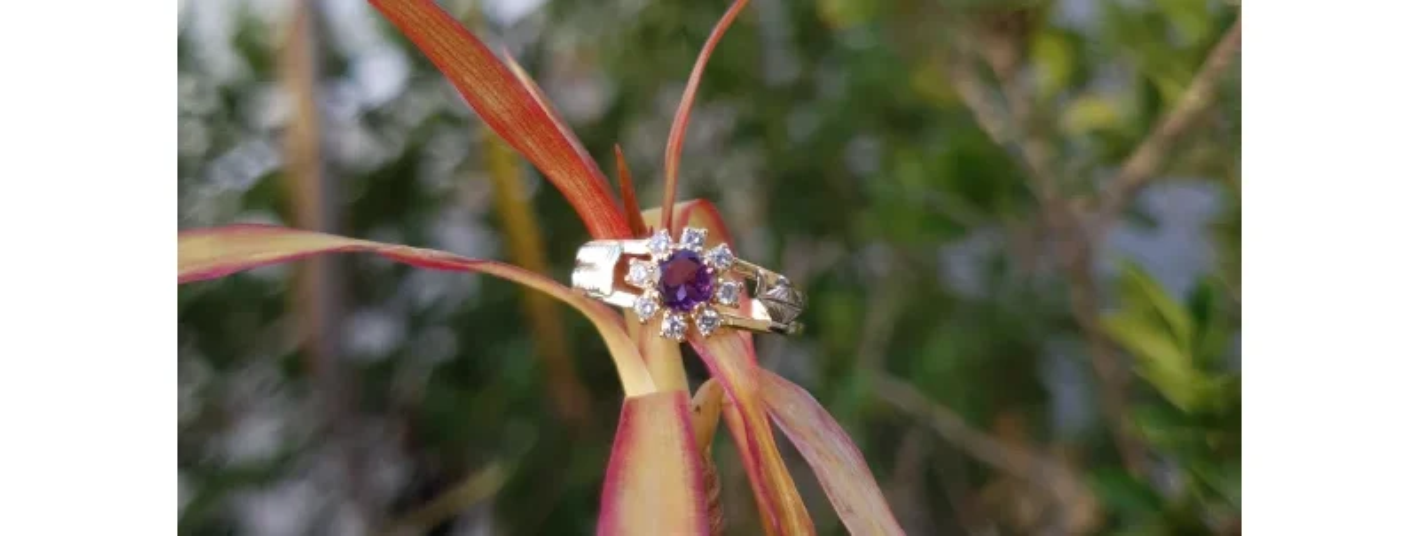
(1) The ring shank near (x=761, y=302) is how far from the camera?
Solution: Roughly 13.5 cm
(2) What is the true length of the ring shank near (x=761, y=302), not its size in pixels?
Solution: Roughly 2.1 cm
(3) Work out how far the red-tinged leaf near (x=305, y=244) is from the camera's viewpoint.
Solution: Roughly 12.1 cm
